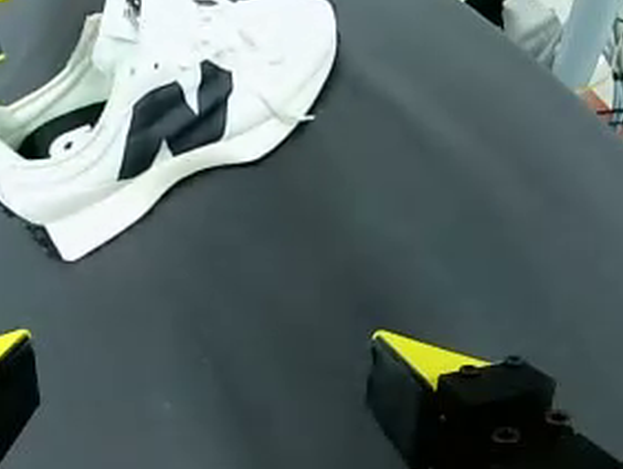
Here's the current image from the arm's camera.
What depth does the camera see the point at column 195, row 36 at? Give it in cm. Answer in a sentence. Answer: In this image, the depth of the point at column 195, row 36 is roughly 27 cm.
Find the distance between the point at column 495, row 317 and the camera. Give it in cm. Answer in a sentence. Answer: The depth of the point at column 495, row 317 is 27 cm.
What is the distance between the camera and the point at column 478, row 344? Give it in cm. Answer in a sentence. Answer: Seen from the camera, the point at column 478, row 344 lies at a depth of 27 cm.
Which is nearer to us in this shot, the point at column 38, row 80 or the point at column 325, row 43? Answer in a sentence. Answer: Out of the point at column 38, row 80 and the point at column 325, row 43, closest to the camera is the point at column 325, row 43.
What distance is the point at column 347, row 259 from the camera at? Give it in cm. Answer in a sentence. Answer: The camera is separated from the point at column 347, row 259 by 30 cm.
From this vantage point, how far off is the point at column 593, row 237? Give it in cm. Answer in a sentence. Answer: Along the camera's viewing axis, the point at column 593, row 237 is 29 cm out.
